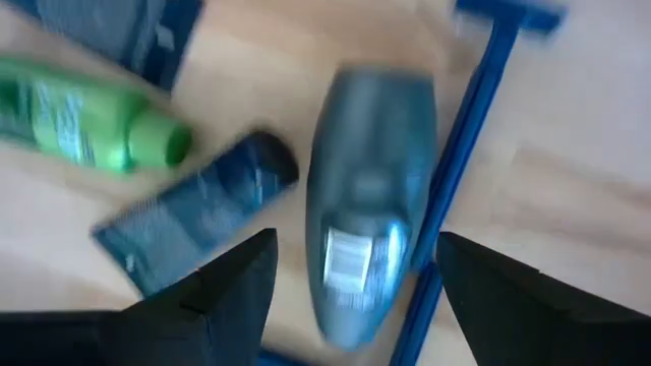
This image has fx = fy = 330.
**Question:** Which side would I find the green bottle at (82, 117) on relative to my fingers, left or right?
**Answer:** Left, that's it.

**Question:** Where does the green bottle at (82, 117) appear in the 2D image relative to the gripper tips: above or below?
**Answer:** The green bottle at (82, 117) appears above the gripper tips in the 2D image.

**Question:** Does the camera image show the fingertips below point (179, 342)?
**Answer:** No.

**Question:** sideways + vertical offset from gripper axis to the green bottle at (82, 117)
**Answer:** Go 103 mm to the left and 38 mm up.

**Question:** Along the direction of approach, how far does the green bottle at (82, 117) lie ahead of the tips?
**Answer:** Around 27 mm to go.

